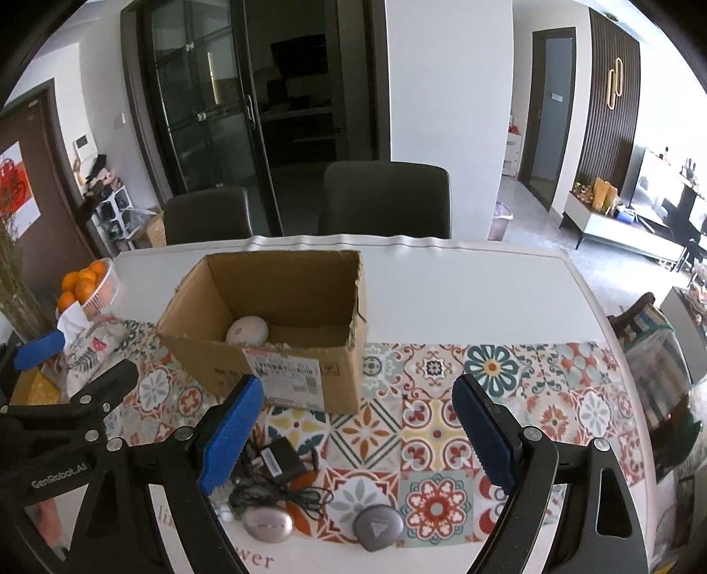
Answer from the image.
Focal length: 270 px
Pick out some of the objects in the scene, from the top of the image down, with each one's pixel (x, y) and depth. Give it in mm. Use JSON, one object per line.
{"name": "black chair", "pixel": [385, 198], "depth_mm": 723}
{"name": "black chair", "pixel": [214, 214], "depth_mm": 684}
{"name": "trash bin", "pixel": [503, 215], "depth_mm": 1628}
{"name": "cardboard box", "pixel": [155, 231], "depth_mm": 1497}
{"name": "cardboard box", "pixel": [312, 303], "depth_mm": 393}
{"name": "white round device", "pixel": [253, 330], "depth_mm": 391}
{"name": "black power adapter", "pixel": [281, 462], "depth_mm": 267}
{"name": "beige computer mouse", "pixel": [269, 524], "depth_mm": 214}

